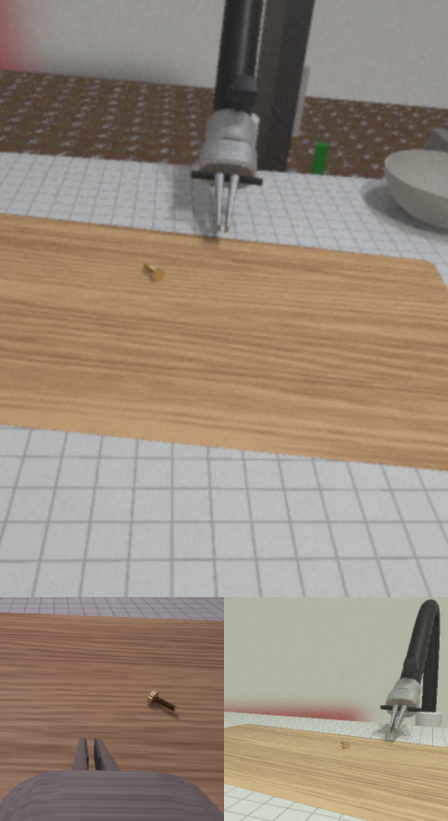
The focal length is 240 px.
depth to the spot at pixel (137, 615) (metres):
0.414
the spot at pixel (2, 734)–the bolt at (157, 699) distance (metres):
0.143
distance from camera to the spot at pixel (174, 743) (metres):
0.206
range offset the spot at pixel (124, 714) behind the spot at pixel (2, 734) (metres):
0.036
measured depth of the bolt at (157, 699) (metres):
0.233
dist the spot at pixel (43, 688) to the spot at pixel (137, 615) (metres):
0.253
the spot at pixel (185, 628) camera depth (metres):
0.389
